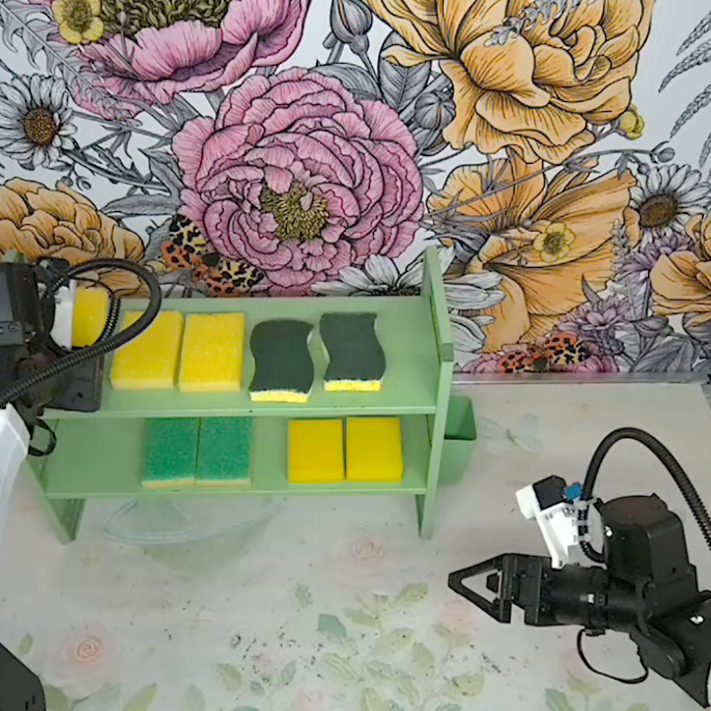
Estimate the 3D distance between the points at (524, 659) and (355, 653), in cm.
21.1
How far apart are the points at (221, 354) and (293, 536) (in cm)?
30.2
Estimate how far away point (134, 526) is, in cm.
106.7
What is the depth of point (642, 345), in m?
1.256
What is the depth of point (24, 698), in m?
0.489
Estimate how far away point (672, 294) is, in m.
1.170
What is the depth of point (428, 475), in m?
0.924
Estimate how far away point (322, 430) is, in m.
0.973
